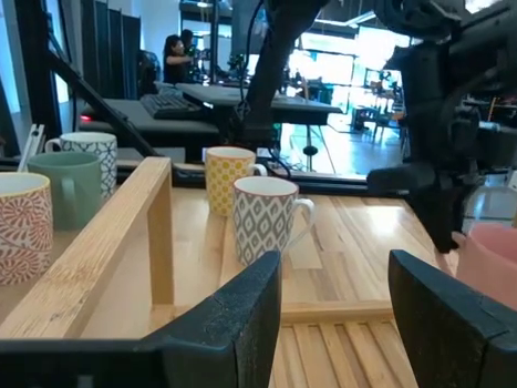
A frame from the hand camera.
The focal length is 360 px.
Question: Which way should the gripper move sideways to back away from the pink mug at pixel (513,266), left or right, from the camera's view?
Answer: left

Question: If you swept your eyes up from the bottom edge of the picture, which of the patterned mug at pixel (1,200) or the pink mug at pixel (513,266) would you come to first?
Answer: the pink mug

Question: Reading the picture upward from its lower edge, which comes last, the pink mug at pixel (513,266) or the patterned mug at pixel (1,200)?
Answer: the patterned mug

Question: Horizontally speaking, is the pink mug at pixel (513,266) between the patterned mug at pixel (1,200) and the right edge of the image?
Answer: yes

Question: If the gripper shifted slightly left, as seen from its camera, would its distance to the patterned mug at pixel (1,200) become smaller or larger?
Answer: smaller

